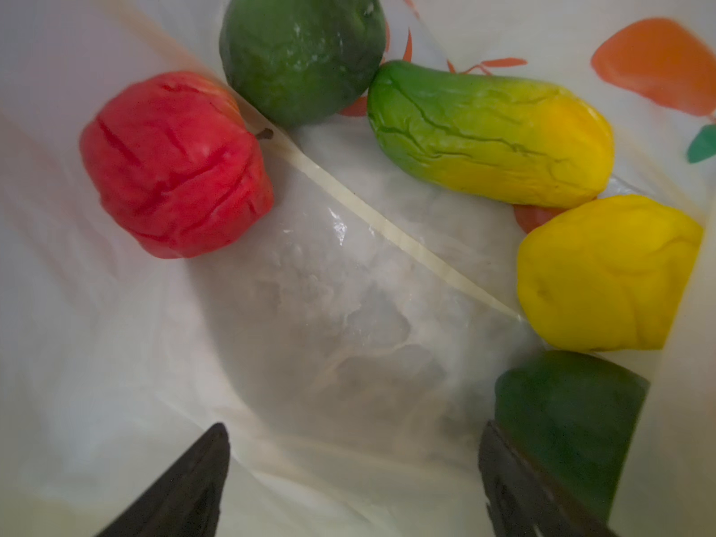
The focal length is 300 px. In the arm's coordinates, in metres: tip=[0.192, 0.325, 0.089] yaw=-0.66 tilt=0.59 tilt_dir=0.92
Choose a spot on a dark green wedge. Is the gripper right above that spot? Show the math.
Dark green wedge: at (569, 419)
Spot straight below the gripper: (352, 380)
Error right in the image ≈ 0.086 m
Error up in the image ≈ -0.003 m
Image right, in the arm's axes = (cos(yaw), sin(yaw)) = (cos(-0.66), sin(-0.66)) = (0.790, -0.613)
Image up, in the arm's axes = (-sin(yaw), cos(yaw)) = (0.613, 0.790)
Move = error right × image right + error up × image up = 0.086 × (0.790, -0.613) + (-0.003) × (0.613, 0.790) = (0.066, -0.055) m
New position = tip + move = (0.192, 0.325) + (0.066, -0.055) = (0.258, 0.270) m
Distance to move = √(0.066² + (-0.055)²) = 0.086 m
Lined up (within 0.02 m)? 0.086 ≥ 0.02, so no
